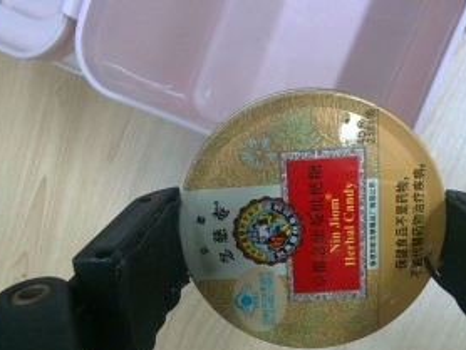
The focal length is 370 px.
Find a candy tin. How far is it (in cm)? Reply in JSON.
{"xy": [312, 216], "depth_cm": 9.0}
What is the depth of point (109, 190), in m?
0.308
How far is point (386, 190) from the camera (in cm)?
8.9
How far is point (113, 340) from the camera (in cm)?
6.9
